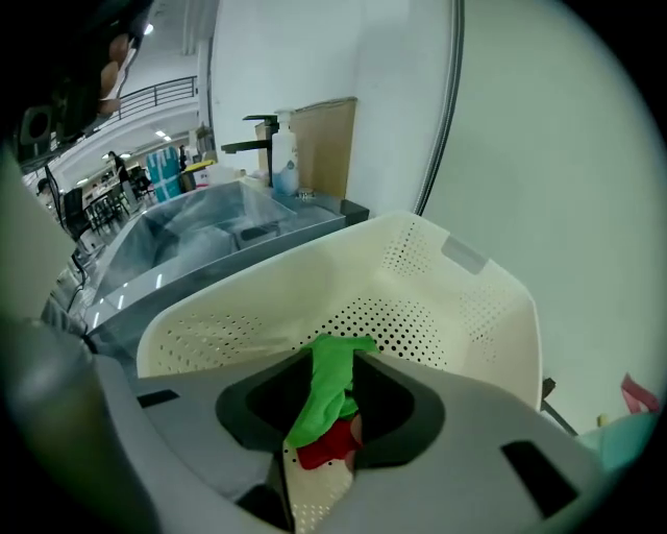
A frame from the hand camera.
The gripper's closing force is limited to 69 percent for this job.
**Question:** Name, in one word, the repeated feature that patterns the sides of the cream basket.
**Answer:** Holes

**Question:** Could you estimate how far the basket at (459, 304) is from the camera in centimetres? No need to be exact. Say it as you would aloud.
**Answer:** twenty-three centimetres

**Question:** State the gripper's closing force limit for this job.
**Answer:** The closing force limit is 69 percent.

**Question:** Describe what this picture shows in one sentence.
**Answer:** A gripper holds a piece of green cloth over a cream perforated basket, with a red item below it and a sink with a black faucet and a pump bottle behind.

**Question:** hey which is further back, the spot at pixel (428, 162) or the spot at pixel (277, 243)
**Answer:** the spot at pixel (428, 162)

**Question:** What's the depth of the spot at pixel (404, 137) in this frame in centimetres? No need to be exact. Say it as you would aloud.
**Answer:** twenty-two centimetres

